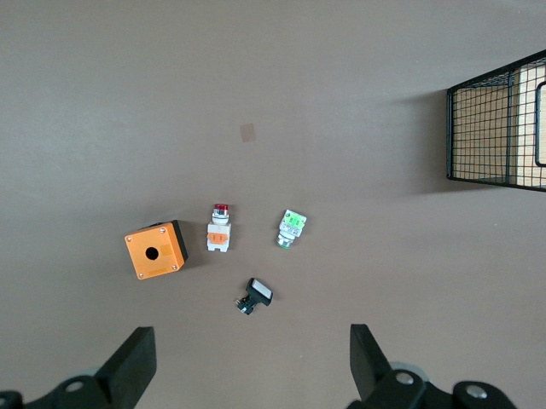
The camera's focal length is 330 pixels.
(1) distance camera the spot at pixel (339, 88)
(Unit: centimeters) Number only.
Solution: 56
(2) For this image, determine the depth of the spot at pixel (254, 252). (Unit: centimeters) Number only.
Solution: 61
(3) depth of the spot at pixel (69, 93)
(Unit: centimeters) Number only.
Solution: 56
(4) What depth would a depth sensor at the camera report for the spot at pixel (496, 228) in centimeters? Number only.
Solution: 60
(5) Tell me the distance from the viewpoint to the spot at pixel (20, 189). (Unit: centimeters) Number only.
Solution: 58
